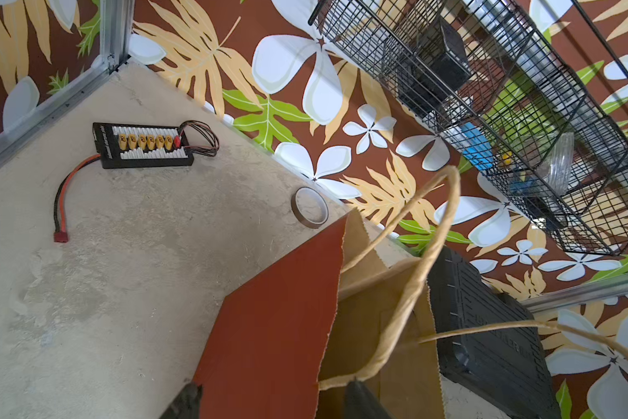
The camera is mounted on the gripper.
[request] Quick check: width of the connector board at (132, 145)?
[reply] 70 millimetres
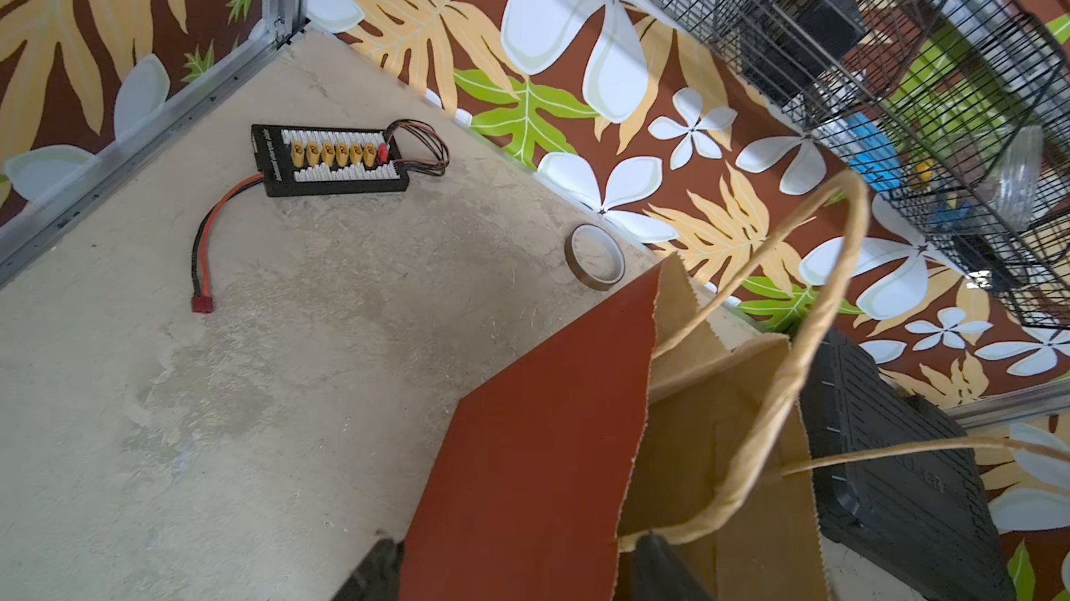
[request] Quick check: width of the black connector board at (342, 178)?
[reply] 71 millimetres
